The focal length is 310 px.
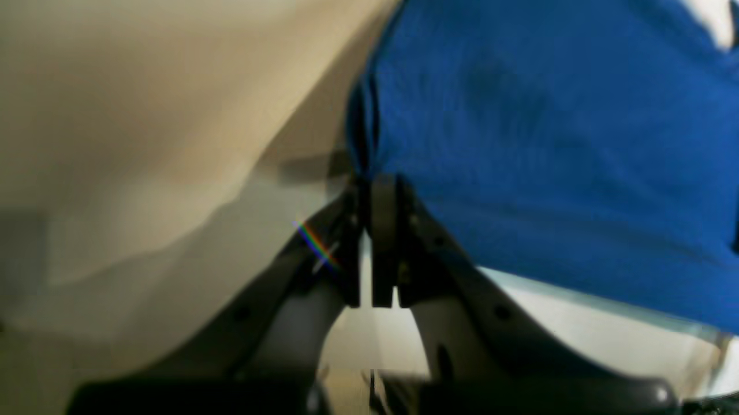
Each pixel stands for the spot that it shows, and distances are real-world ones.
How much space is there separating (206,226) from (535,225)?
16.9 centimetres

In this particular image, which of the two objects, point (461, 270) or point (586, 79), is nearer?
point (461, 270)

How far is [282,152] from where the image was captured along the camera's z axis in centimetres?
14.2

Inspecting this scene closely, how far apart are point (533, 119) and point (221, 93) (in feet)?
0.533

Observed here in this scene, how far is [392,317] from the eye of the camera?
6.53 inches

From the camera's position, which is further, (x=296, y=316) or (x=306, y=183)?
(x=306, y=183)

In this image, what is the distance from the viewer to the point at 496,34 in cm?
16.9

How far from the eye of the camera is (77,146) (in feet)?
0.371

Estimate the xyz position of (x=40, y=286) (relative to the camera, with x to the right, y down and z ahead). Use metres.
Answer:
(-0.122, 0.028, 0.111)

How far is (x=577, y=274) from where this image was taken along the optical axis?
0.190 metres

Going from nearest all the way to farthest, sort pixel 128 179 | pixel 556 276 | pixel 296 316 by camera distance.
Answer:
pixel 296 316
pixel 128 179
pixel 556 276

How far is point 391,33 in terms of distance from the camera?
0.157m

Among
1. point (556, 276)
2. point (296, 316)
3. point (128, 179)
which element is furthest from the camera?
point (556, 276)

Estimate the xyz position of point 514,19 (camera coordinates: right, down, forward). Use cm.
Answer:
(7.7, -10.6, 17.2)

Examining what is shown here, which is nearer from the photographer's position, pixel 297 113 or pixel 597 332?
pixel 297 113

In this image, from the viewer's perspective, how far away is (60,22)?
4.29 inches

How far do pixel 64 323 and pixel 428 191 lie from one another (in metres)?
0.157

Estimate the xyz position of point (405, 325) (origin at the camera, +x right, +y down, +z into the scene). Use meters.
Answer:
(0.016, 0.062, 0.169)

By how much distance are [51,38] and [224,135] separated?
0.209ft

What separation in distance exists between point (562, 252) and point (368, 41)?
0.161 m

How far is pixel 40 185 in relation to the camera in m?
0.110

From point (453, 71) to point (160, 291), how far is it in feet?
0.552

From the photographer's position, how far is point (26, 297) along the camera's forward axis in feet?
0.361
